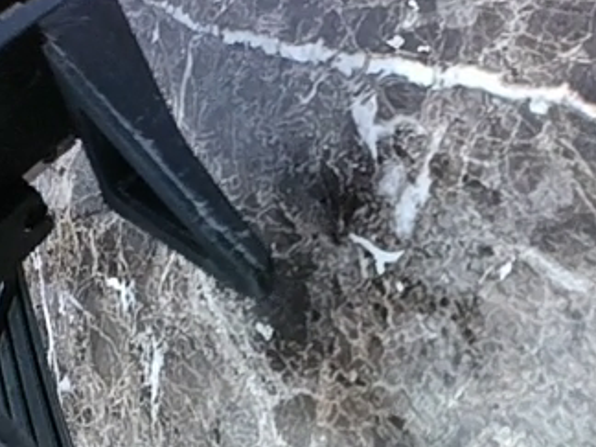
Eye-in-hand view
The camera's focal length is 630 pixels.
hey which is further back, pixel (61, 260) or pixel (333, 425)
[1] pixel (61, 260)
[2] pixel (333, 425)
=> [1]
Which one is more distant from the lens: pixel (381, 173) or pixel (282, 203)?
[1] pixel (282, 203)
[2] pixel (381, 173)
=> [1]
Which one's nearer, pixel (91, 317) or pixel (26, 170)?
[1] pixel (26, 170)
[2] pixel (91, 317)
=> [1]
How far into the scene is pixel (350, 28), counting from the camera?
[1] 39.0 cm
[2] 17.7 cm
[3] 26.3 cm
=> [2]
